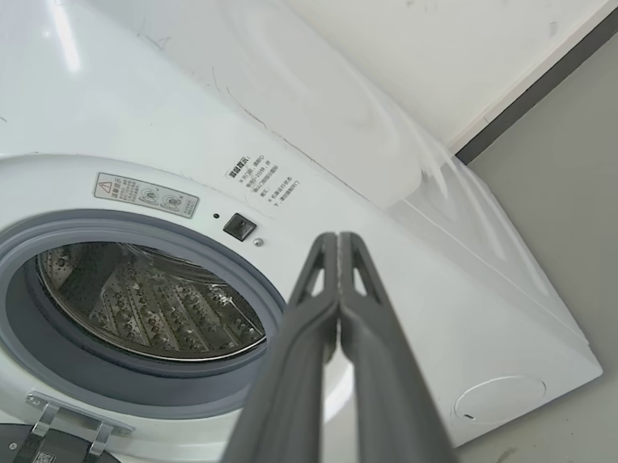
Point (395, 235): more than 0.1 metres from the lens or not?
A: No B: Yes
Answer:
B
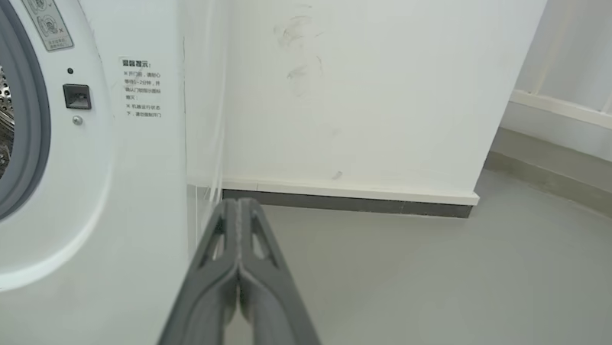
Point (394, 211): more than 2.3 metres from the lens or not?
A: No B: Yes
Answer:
A
